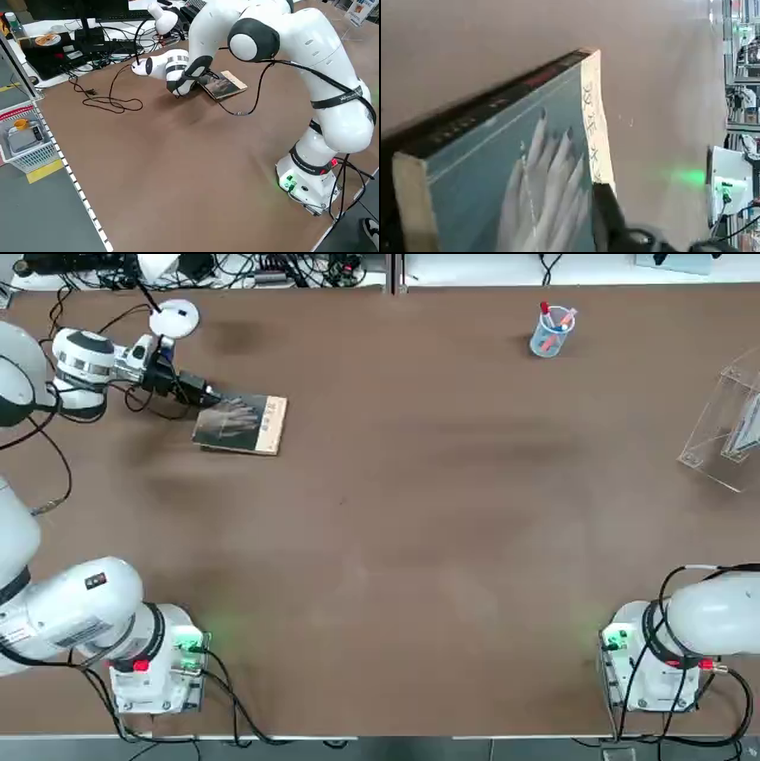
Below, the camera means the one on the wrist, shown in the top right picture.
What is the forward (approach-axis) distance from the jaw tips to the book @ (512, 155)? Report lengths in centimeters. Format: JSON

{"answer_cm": 0.9}

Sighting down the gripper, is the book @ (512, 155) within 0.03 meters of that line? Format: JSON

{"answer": true}

